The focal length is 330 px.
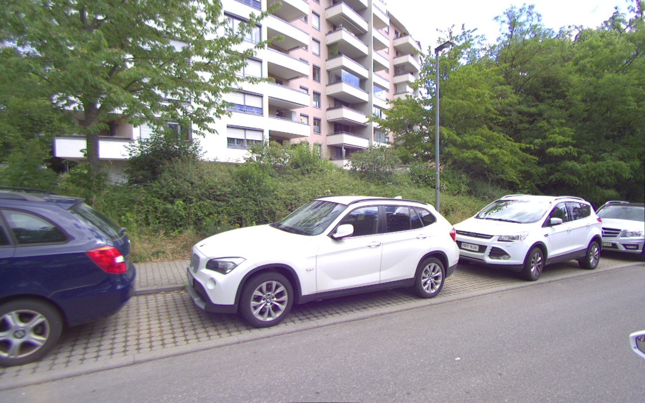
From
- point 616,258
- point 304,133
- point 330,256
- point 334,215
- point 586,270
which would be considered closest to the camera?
point 330,256

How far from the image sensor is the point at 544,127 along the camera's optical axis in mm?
17435

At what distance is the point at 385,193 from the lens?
1140 cm

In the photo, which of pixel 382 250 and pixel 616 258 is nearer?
pixel 382 250

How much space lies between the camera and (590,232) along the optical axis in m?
8.18

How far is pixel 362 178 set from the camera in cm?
1195

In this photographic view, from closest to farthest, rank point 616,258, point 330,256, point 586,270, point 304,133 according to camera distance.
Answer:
point 330,256 < point 586,270 < point 616,258 < point 304,133

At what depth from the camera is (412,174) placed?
552 inches

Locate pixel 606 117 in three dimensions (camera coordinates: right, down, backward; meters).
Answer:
(15.92, -4.74, -18.72)

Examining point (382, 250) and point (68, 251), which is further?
point (382, 250)

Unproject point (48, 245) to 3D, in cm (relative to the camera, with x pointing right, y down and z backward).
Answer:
(-260, 38, -310)

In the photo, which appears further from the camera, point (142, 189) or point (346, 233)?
point (142, 189)

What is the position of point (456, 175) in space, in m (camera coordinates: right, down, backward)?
(5.68, -1.17, -14.34)

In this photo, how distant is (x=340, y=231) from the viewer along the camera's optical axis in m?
4.37

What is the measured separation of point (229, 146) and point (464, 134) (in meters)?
17.4

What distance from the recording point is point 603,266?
27.2ft

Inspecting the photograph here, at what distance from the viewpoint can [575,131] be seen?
15878 millimetres

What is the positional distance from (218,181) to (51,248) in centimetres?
533

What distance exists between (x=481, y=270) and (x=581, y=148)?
13388mm

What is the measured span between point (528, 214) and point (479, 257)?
3567mm

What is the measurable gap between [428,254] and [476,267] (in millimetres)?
2659

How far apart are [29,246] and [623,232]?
1296 centimetres

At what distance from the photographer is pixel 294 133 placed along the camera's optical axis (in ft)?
103
